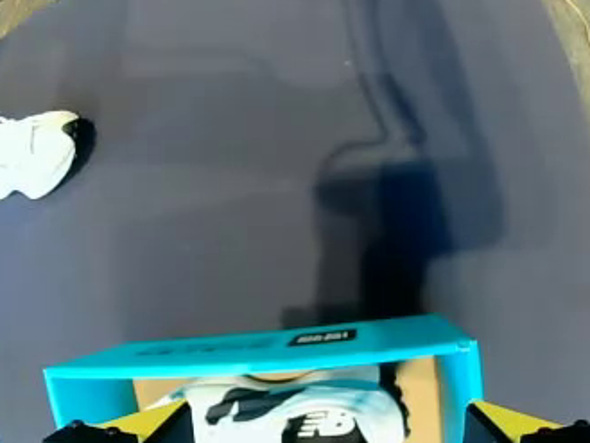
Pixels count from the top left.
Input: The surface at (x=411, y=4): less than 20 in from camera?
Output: Yes.
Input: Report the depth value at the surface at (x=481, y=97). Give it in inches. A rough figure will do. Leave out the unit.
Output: 15
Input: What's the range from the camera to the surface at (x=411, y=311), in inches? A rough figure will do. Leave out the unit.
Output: 14
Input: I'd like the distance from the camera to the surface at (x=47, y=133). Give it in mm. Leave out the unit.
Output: 405
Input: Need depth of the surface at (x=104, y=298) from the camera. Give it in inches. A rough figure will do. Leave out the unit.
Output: 17
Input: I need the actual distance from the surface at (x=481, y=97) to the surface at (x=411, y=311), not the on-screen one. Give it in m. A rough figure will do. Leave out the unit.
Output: 0.25
